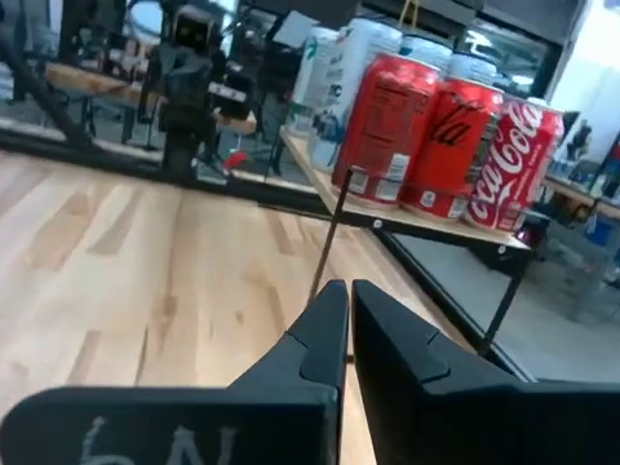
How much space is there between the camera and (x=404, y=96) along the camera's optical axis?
34.3 centimetres

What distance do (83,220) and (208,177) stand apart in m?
0.269

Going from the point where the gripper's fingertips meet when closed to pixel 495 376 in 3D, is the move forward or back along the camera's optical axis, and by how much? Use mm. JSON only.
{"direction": "back", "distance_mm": 50}

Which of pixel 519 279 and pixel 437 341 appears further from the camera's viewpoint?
pixel 519 279

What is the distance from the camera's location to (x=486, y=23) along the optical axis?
4.190 meters

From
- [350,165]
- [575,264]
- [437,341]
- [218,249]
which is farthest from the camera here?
[575,264]

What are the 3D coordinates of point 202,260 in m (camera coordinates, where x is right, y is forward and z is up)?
(-0.126, 0.494, -0.032)

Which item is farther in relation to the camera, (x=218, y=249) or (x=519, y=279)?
(x=218, y=249)

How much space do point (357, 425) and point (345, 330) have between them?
270 millimetres

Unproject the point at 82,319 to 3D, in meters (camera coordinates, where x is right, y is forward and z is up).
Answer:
(-0.184, 0.339, -0.070)

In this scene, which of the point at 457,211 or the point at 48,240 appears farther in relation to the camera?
the point at 48,240

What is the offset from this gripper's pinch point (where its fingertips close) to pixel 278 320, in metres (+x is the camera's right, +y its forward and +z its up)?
(-0.043, 0.304, -0.069)

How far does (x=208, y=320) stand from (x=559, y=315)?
298.4cm

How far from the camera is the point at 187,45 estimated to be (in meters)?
0.560

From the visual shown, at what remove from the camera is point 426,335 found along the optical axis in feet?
0.242

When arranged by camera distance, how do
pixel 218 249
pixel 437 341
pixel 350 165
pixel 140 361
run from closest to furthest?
pixel 437 341 → pixel 140 361 → pixel 350 165 → pixel 218 249

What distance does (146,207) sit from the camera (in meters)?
0.598

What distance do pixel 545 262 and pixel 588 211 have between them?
0.582 m

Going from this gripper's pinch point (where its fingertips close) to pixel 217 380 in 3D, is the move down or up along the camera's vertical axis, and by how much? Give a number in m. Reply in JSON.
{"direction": "down", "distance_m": 0.093}

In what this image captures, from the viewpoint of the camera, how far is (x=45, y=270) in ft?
1.279

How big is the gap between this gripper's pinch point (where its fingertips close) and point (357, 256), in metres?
0.568

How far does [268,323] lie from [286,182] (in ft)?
1.428

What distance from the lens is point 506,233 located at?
0.412 metres

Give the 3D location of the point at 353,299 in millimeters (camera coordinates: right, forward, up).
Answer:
(10, 96, -15)

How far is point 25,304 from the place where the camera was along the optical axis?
33.8 cm

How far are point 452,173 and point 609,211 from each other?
3.125m

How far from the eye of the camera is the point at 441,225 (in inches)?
15.41
